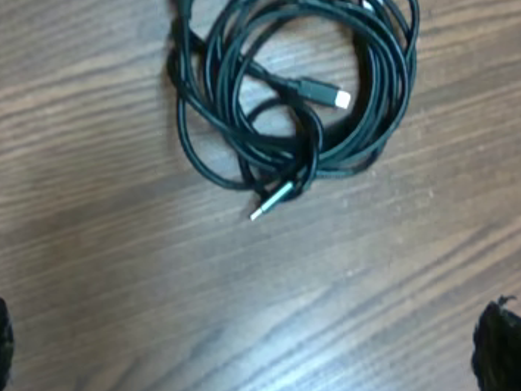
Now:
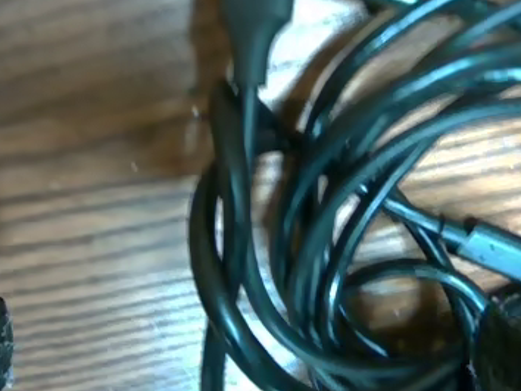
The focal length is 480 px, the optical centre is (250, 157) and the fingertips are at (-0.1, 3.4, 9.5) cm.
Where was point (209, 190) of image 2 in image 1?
[172, 57]
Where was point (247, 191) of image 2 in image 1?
[187, 52]
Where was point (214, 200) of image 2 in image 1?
[174, 61]
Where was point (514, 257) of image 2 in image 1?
[323, 92]
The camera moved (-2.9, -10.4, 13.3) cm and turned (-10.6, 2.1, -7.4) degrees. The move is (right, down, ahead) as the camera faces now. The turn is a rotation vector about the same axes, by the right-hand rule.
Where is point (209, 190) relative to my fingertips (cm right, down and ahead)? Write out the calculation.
Match in image 1: (172, 57)
Lens distortion: small
Corrected for the turn = (172, 57) rotated by (10.6, -2.1, 7.4) degrees = (169, -53)
Shift in y = -53 - 190 = -243 px
Pixels from centre = -53 - 157 = -210 px
Depth = (focal length * move down - pixels from centre * move ahead) / shift = (480 * (-10.4) - (-210) * 13.3) / (-243) = (-4992 - (-2793)) / (-243) = -2199 / (-243) = 9.0 cm
Right of the camera = (x - centre x) * depth / focal length = (209 - 250) * 9.0 / 480 = -0.8 cm
Down from the camera = (y - centre y) * depth / focal length = (190 - 157) * 9.0 / 480 = 0.6 cm
From the fingertips = (right, down, depth) - fingertips = (-0.8, 0.6, 9.0) - (-0.1, 3.4, 9.5) = (-0.7, -2.8, -0.5) cm
Between the fingers? no
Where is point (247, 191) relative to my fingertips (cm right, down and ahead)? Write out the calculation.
Match in image 1: (187, 52)
Lens distortion: small
Corrected for the turn = (187, 52) rotated by (10.6, -2.1, 7.4) degrees = (186, -56)
Shift in y = -56 - 191 = -247 px
Pixels from centre = -56 - 157 = -213 px
Depth = (focal length * move down - pixels from centre * move ahead) / shift = (480 * (-10.4) - (-213) * 13.3) / (-247) = (-4992 - (-2832.9)) / (-247) = -2159.1 / (-247) = 8.7 cm
Right of the camera = (x - centre x) * depth / focal length = (247 - 250) * 8.7 / 480 = -0.1 cm
Down from the camera = (y - centre y) * depth / focal length = (191 - 157) * 8.7 / 480 = 0.6 cm
From the fingertips = (right, down, depth) - fingertips = (-0.1, 0.6, 8.7) - (-0.1, 3.4, 9.5) = (0.0, -2.8, -0.8) cm
Between the fingers? no
